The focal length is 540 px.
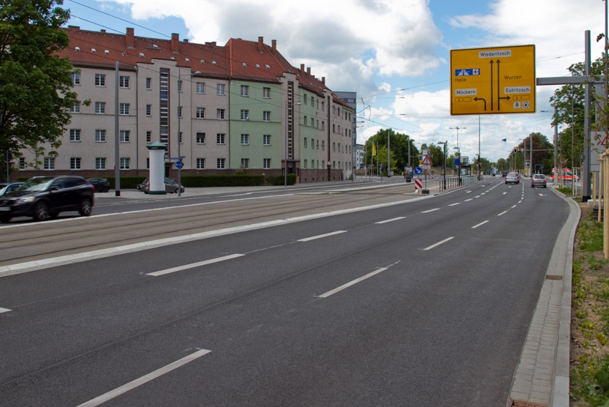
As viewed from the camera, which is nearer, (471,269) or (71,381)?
(71,381)

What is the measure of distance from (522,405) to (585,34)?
2434 cm

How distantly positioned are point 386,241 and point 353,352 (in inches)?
335

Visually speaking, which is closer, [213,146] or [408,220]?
[408,220]

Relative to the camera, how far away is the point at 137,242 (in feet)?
42.8

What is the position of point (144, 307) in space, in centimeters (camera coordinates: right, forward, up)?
(-202, 690, -131)

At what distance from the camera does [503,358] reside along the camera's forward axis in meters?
5.20

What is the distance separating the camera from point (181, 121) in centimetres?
6293

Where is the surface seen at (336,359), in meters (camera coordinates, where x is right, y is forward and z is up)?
(0.30, 5.08, -1.45)

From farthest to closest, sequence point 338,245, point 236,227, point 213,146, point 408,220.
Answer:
point 213,146, point 408,220, point 236,227, point 338,245

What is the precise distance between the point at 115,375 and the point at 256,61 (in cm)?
7090

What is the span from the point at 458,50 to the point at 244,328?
1709 centimetres

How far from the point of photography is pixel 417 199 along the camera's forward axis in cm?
3500

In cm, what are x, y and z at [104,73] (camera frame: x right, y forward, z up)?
(-2146, 5846, 1390)

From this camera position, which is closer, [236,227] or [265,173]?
[236,227]

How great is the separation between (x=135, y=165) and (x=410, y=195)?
1334 inches

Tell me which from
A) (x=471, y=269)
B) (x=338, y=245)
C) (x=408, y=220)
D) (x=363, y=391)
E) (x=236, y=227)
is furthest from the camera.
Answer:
(x=408, y=220)

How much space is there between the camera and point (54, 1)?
101ft

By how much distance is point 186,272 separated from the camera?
30.4 ft

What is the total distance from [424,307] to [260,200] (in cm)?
2534

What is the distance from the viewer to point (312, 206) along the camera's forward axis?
88.1 feet

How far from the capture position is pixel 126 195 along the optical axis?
42.5 meters

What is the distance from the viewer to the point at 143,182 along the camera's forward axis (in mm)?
51277
